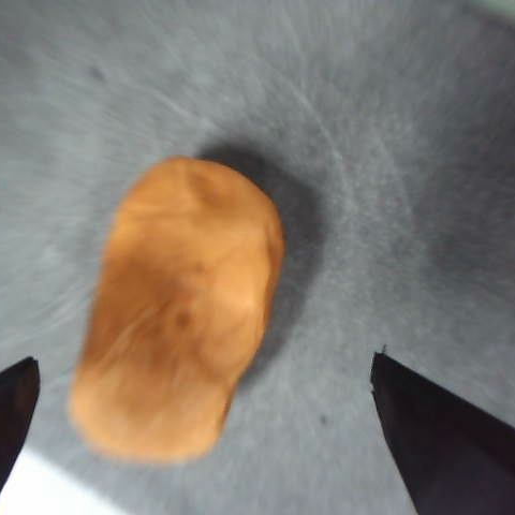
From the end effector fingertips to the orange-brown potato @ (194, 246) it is 3.2 cm.
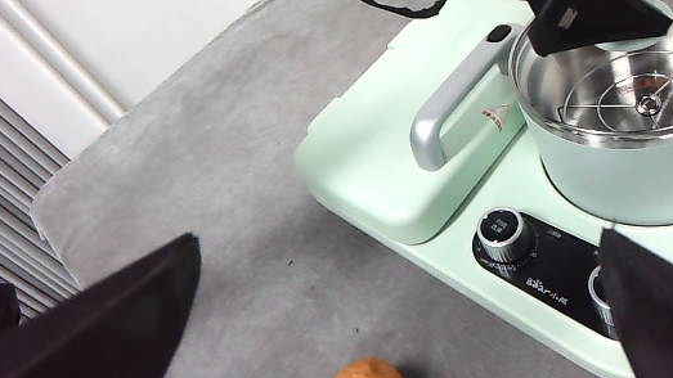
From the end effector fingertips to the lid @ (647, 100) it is 30.9 cm.
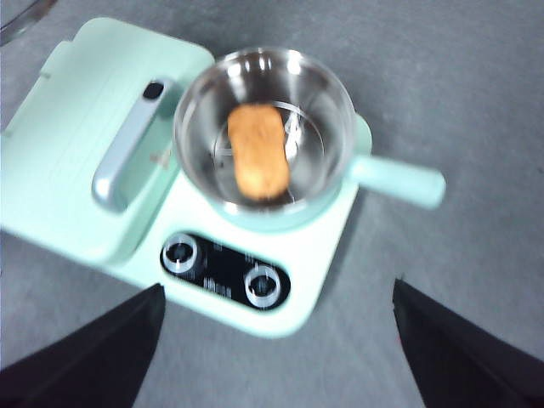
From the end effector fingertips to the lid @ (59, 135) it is 35.5 cm.
